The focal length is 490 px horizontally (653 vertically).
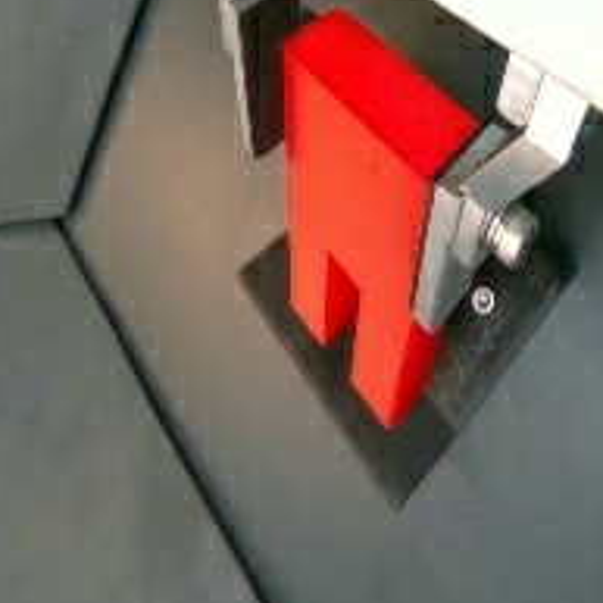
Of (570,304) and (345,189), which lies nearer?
(345,189)

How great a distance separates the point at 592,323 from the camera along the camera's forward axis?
20.0cm

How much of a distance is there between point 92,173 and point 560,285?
0.330 m

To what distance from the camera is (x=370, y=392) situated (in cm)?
21.3

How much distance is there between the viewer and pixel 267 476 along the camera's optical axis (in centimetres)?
30.1

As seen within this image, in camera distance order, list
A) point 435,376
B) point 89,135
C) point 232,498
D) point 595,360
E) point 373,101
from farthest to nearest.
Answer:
point 89,135, point 232,498, point 435,376, point 595,360, point 373,101

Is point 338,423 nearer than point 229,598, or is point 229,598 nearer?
point 338,423

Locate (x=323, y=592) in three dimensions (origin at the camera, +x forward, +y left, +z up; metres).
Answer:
(0.283, -0.013, -0.127)

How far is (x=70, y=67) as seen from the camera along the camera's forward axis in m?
0.345

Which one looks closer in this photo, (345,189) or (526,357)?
(345,189)

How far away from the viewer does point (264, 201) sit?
0.955 feet

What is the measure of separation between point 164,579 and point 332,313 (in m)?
0.177

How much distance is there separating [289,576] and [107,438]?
141 millimetres

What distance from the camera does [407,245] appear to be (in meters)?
0.142

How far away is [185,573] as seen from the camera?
303 mm

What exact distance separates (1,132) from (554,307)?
1.234ft

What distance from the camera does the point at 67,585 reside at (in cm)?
30.2

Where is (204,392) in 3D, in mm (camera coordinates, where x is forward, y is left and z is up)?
(327, 64, -45)

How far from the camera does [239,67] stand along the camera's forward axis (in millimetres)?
147

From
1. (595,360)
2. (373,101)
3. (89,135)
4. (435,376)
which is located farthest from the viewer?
(89,135)

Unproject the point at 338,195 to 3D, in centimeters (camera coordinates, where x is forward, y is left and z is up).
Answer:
(16.0, -1.2, 2.6)

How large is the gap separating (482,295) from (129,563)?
0.242 m

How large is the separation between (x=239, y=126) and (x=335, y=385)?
0.139m
